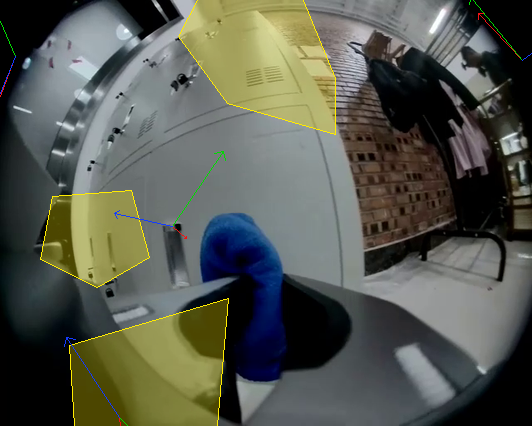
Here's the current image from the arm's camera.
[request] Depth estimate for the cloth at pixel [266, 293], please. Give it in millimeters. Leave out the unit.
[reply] 87
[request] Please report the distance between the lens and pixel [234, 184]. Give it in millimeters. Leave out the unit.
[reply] 152
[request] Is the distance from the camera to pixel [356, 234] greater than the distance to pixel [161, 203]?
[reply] no
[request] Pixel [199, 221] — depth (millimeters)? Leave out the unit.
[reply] 156
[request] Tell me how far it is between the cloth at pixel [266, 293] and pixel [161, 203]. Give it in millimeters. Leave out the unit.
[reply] 206
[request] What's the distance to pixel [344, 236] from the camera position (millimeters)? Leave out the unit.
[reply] 131
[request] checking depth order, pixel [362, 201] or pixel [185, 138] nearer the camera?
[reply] pixel [185, 138]
